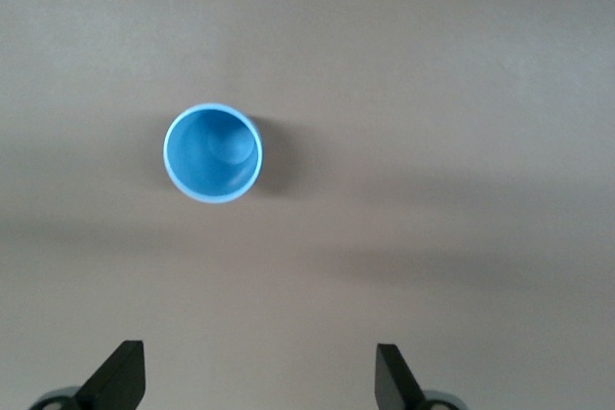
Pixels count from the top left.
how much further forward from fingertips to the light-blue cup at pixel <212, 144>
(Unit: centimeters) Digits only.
27.1

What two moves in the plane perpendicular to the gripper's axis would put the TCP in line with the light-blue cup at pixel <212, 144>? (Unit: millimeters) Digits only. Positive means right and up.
-68, 97

